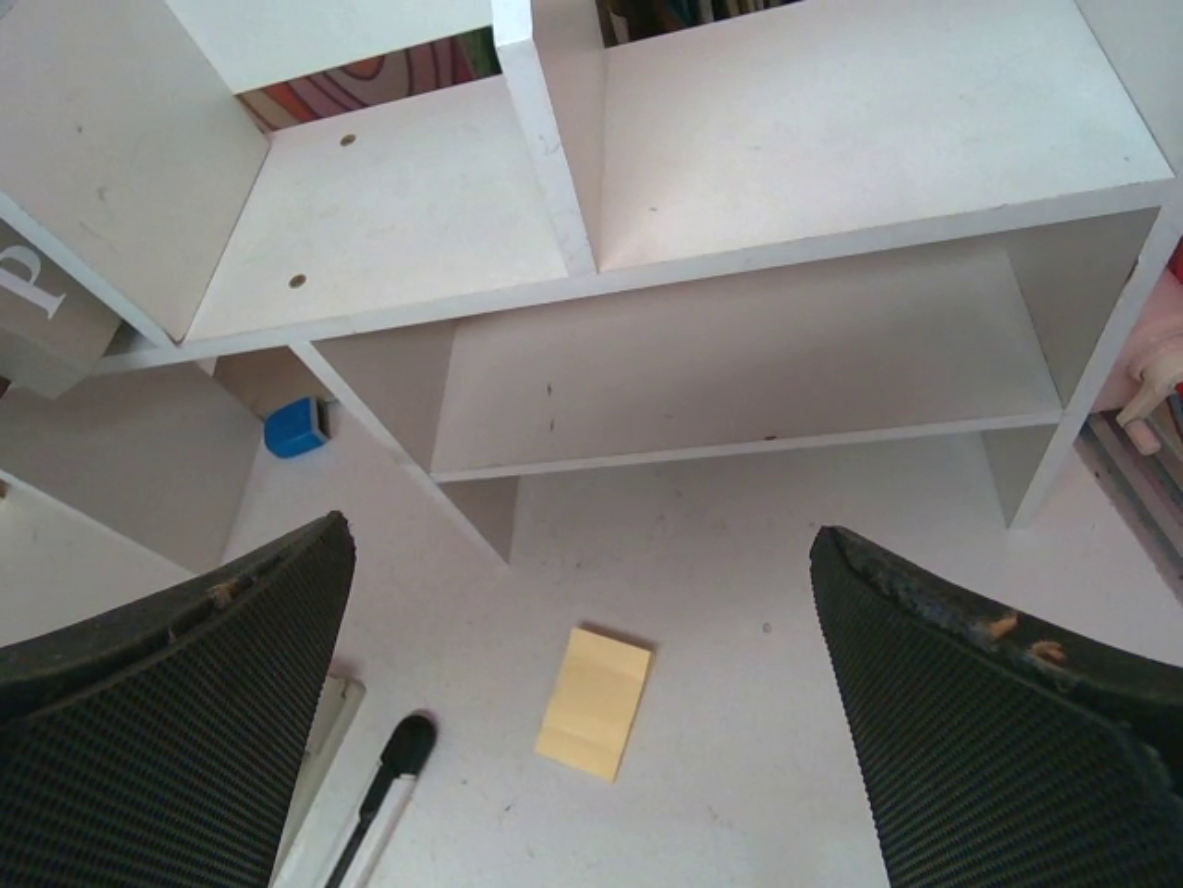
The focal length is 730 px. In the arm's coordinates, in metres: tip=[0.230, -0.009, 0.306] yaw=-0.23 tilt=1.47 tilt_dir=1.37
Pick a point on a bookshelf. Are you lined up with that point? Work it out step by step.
Bookshelf: pixel (810, 222)
Where the gripper would land if lowered straight down: (737, 787)
Gap right in the picture ≈ 0.066 m
Gap up in the picture ≈ 0.137 m
Picture right, in the arm's axes = (cos(yaw), sin(yaw)) = (cos(-0.23), sin(-0.23)) = (0.974, -0.228)
Picture up, in the arm's axes = (-sin(yaw), cos(yaw)) = (0.228, 0.974)
Move = gap right × picture right + gap up × picture up = 0.066 × (0.974, -0.228) + 0.137 × (0.228, 0.974) = (0.096, 0.118) m
New position = tip + move = (0.230, -0.009) + (0.096, 0.118) = (0.326, 0.109) m
Distance to move = √(0.096² + 0.118²) = 0.152 m
Lined up (within 0.02 m)? 0.152 ≥ 0.02, so no
